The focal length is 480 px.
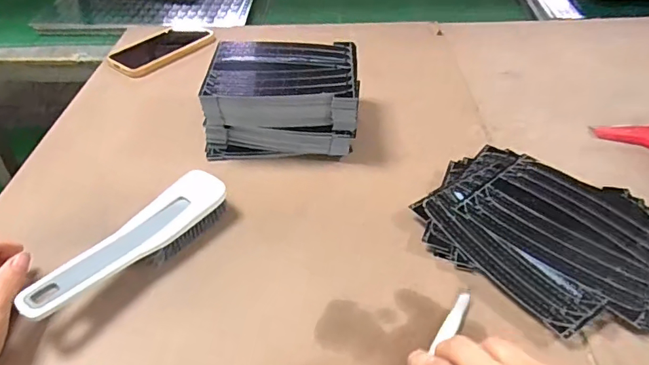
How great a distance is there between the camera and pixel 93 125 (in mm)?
558

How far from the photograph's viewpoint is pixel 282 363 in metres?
0.35

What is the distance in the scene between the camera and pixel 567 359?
0.37 metres

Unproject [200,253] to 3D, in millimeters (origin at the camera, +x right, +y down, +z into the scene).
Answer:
(-112, 64, 421)

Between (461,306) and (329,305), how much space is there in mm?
101

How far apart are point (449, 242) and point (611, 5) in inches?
27.93

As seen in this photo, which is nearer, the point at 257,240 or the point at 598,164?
the point at 257,240

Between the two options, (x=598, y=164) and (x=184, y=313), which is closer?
(x=184, y=313)

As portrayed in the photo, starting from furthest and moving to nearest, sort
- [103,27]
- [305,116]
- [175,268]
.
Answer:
1. [103,27]
2. [305,116]
3. [175,268]

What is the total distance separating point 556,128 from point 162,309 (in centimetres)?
47.7

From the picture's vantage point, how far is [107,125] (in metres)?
0.56

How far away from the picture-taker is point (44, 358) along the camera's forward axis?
34.3 cm

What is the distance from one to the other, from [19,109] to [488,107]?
94.8 centimetres

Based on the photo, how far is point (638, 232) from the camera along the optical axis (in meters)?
0.45

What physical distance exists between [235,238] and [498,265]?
0.23 metres

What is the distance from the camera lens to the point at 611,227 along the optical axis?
1.477 ft

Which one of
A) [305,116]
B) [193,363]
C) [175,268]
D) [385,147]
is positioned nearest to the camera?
[193,363]

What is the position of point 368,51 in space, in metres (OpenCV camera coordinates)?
(0.062, -0.194, 0.715)

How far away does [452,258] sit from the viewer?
0.43 m

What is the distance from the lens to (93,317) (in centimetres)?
36.9

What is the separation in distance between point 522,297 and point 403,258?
94mm

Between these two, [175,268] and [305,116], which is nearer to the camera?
[175,268]

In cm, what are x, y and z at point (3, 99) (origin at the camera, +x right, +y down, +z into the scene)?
(-67.5, -17.5, 92.7)
